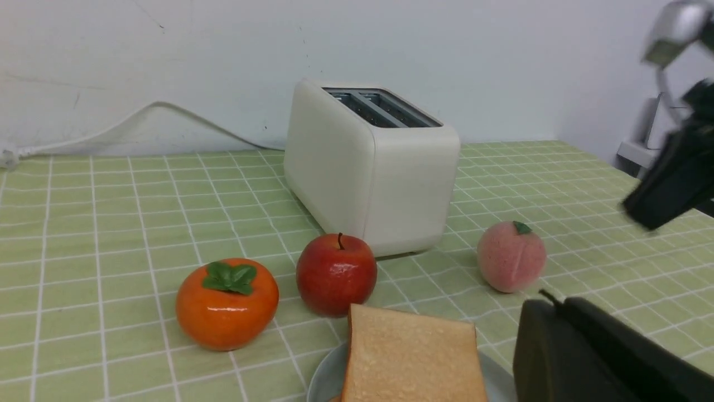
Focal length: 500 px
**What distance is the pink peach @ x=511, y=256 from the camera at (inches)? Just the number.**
21.2

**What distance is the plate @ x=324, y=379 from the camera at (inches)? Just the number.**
15.8

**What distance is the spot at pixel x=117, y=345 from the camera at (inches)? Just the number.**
16.2

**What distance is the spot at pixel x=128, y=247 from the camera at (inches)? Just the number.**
20.8

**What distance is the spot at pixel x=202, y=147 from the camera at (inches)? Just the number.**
31.4

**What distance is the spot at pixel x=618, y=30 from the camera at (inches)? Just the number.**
42.7

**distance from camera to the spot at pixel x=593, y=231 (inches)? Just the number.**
30.0

